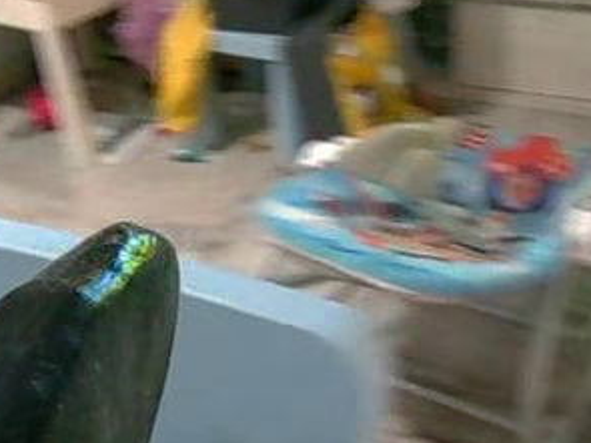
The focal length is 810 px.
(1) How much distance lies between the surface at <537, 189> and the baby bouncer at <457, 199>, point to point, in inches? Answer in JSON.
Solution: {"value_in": 5.0}
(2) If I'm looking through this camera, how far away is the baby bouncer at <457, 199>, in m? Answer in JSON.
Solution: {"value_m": 1.287}
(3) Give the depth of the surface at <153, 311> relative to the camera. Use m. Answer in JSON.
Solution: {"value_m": 0.091}
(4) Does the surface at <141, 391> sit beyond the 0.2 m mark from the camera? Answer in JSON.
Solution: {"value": false}
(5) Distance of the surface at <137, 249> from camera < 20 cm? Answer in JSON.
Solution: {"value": true}
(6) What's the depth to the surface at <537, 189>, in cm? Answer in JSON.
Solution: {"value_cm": 124.5}
